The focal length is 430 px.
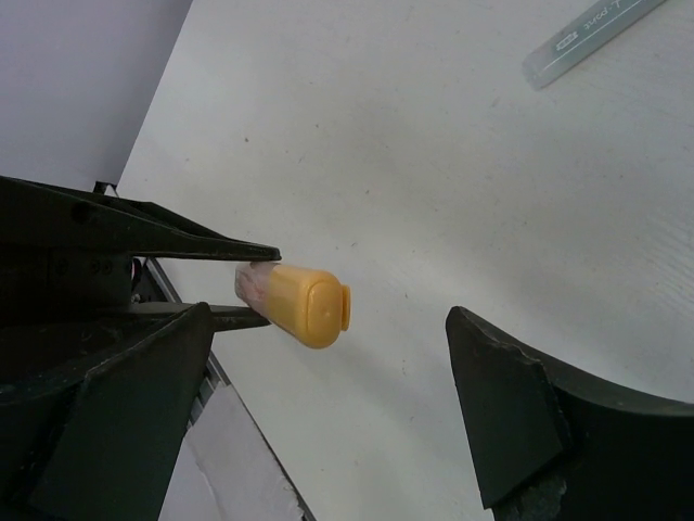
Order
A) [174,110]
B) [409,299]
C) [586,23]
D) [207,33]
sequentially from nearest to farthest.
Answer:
[586,23]
[409,299]
[207,33]
[174,110]

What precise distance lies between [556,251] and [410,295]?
0.351ft

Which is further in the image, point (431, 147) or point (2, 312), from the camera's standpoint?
point (431, 147)

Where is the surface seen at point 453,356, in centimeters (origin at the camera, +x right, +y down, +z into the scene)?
(3.5, 2.9, 14.0)

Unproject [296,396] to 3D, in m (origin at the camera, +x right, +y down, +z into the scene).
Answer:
(-0.046, 0.118, 0.385)

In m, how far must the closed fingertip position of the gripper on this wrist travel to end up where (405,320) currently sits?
0.184

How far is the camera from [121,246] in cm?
16.1

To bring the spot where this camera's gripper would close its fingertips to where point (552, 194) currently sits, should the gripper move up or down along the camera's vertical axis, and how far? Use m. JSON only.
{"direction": "up", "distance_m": 0.062}

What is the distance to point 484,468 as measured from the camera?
4.29 inches

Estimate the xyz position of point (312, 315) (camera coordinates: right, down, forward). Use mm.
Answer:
(-10, 14, 126)

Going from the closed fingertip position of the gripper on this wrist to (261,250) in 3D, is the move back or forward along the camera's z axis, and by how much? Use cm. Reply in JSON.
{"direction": "forward", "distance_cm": 4.4}

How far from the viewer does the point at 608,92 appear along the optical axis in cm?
25.2

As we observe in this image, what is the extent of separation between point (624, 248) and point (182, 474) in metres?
0.496

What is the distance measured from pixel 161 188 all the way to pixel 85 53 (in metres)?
0.213

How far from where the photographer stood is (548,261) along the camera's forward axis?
26.5 cm

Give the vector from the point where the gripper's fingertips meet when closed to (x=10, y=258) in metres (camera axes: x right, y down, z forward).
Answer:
(-0.115, -0.020, 0.002)

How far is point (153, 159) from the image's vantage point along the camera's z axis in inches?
23.76

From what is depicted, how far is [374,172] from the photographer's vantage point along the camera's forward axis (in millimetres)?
355

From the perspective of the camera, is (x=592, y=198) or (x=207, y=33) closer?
(x=592, y=198)

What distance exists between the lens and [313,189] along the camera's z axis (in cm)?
39.7

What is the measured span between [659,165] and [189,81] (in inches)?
21.31

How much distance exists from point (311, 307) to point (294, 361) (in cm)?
28.0

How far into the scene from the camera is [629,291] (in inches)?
9.30

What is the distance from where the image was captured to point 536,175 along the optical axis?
0.274 m

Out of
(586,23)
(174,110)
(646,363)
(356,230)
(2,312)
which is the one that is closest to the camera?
(2,312)

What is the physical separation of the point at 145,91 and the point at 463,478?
0.678 metres

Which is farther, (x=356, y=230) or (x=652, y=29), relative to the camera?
(x=356, y=230)
